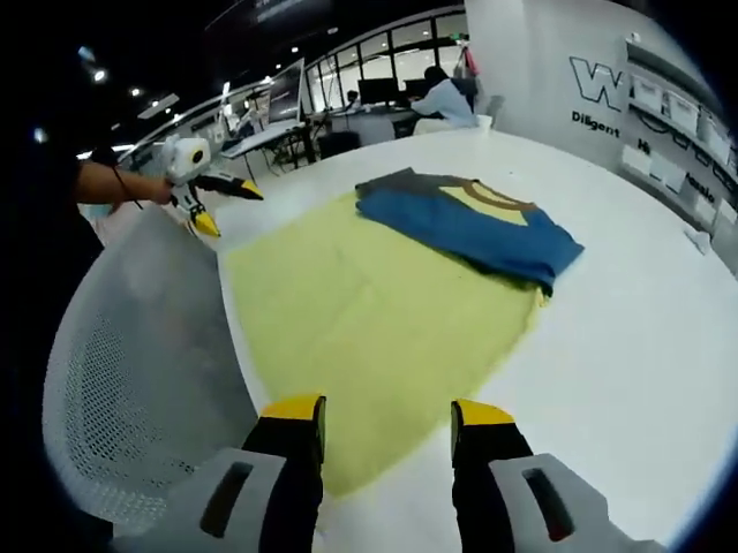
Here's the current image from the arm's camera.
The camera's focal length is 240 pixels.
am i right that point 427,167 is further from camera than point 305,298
Yes.
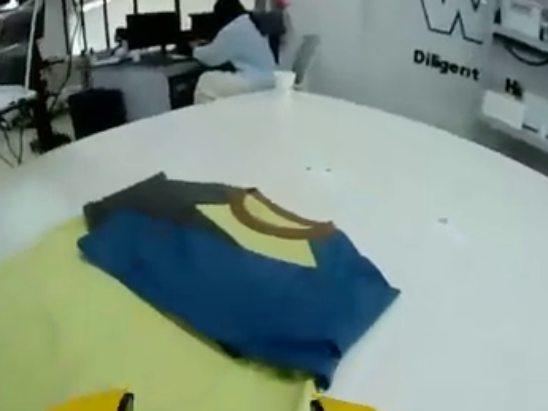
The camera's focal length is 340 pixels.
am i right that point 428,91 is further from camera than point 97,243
Yes.
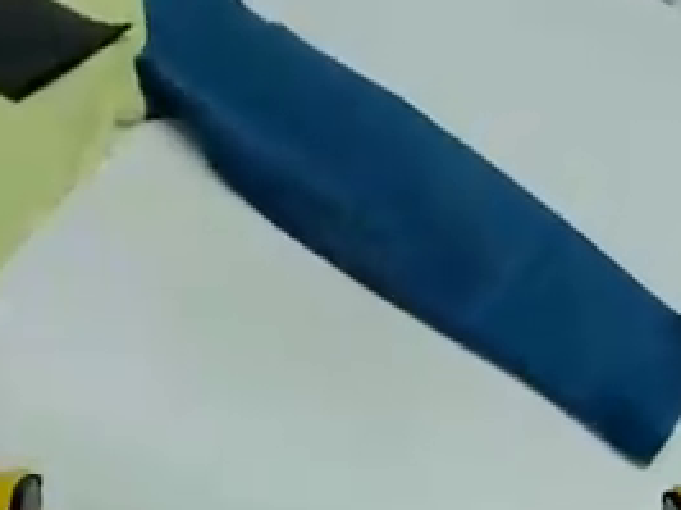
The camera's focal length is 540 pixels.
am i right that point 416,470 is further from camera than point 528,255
No.
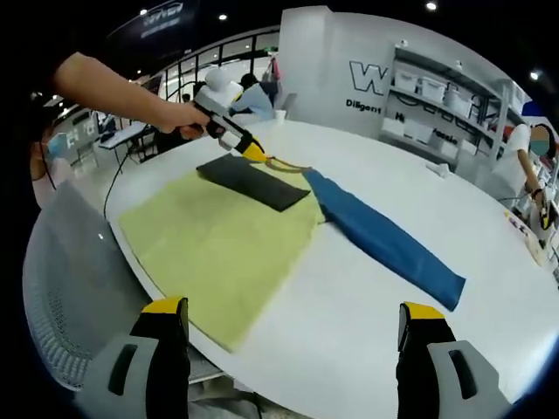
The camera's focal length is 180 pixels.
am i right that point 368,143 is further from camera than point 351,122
No.
